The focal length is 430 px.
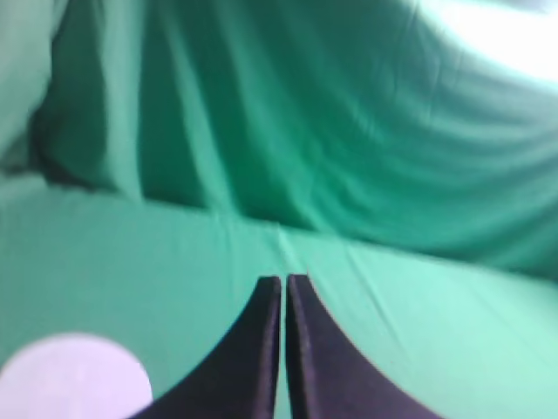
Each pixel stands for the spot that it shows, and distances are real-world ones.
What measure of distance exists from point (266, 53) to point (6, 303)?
1.540ft

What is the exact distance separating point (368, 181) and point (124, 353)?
52.4cm

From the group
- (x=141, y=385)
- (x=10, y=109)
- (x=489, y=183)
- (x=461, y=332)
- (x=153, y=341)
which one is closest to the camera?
(x=141, y=385)

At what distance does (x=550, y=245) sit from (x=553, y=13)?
18.73 inches

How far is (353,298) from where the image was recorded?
2.043 ft

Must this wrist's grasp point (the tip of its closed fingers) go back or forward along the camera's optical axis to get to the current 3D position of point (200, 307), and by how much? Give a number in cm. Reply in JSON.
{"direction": "forward", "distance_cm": 38.2}

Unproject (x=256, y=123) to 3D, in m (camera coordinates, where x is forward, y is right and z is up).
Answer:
(0.703, -0.037, 0.117)

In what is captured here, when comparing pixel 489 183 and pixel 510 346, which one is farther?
pixel 489 183

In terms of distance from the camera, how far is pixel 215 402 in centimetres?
6.3

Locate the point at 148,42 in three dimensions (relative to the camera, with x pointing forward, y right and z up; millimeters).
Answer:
(629, -190, 222)

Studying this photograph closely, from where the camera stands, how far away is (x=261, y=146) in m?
0.721

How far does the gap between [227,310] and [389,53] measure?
0.449m

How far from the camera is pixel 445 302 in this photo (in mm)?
699

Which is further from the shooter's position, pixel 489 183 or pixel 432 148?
pixel 489 183

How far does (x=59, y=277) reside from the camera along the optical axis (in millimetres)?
482

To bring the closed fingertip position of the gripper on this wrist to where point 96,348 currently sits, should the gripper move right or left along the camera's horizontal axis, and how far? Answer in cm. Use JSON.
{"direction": "left", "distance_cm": 16.8}

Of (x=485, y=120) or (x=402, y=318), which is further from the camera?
(x=485, y=120)

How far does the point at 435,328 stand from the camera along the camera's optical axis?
2.018 feet

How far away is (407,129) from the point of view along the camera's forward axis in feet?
2.422

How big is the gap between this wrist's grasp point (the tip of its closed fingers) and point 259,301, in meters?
0.024

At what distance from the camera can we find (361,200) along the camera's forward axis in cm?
80.7

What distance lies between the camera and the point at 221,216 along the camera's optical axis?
0.765 metres

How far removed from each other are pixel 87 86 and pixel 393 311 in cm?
54.9

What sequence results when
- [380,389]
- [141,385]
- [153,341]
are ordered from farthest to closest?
[153,341]
[141,385]
[380,389]

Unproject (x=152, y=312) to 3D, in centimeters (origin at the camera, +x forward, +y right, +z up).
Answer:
(47.2, -13.9, -12.9)

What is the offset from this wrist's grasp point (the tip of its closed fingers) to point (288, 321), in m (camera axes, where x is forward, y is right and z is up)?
(-0.022, 0.000, 0.003)

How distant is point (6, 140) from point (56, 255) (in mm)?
208
